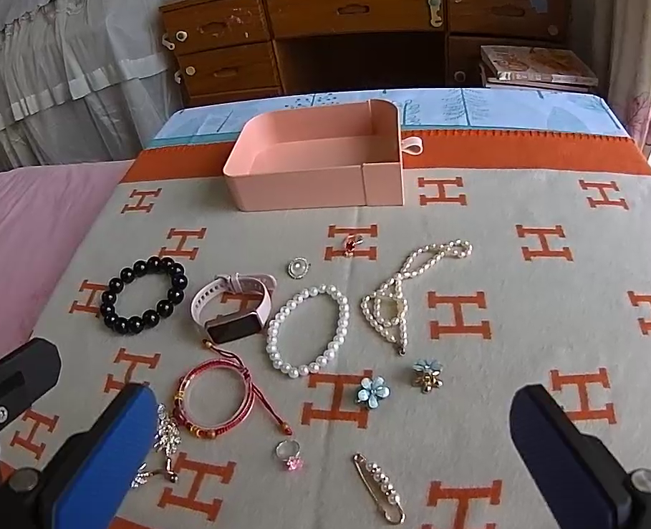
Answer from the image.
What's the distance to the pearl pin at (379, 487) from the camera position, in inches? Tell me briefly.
The distance from the camera to the pearl pin at (379, 487) is 9.7 inches.

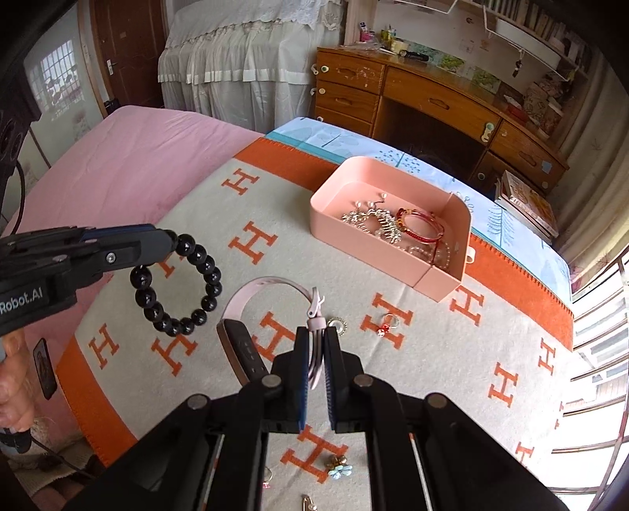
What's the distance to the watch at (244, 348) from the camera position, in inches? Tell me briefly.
The distance from the camera to the watch at (244, 348) is 4.9 inches.

